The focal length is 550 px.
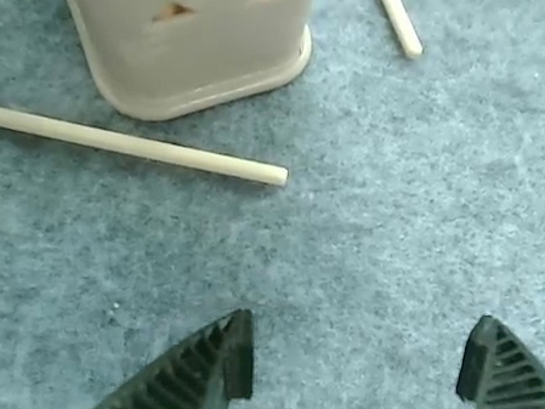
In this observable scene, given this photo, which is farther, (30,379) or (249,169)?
(249,169)

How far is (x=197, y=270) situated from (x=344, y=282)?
0.045 metres

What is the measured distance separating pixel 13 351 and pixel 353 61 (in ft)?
0.460

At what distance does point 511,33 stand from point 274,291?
13.2 centimetres

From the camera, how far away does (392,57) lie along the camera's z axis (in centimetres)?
19.6

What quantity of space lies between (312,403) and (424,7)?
14.5cm

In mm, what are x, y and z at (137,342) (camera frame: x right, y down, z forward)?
(-38, 39, 155)

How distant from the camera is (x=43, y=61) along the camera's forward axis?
179 mm

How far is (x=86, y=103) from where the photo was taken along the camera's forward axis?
0.579 ft

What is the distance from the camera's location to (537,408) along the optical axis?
92 mm

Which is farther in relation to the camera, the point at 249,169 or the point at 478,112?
the point at 478,112

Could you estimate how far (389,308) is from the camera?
16.7 centimetres

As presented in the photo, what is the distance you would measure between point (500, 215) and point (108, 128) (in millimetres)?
130

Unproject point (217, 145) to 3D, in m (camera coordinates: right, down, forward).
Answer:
(-0.017, -0.019, 0.177)

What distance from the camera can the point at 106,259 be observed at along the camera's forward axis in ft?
0.531

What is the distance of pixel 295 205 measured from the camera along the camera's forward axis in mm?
174

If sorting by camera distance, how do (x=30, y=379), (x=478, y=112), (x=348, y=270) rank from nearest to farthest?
(x=30, y=379), (x=348, y=270), (x=478, y=112)

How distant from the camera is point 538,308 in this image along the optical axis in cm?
17.2

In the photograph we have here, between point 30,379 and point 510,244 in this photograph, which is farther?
point 510,244

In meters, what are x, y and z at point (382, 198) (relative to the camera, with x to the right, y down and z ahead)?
(0.036, -0.002, 0.178)

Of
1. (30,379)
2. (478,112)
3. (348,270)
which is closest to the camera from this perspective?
(30,379)

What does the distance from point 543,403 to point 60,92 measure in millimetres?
157

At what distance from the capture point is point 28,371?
0.150 m
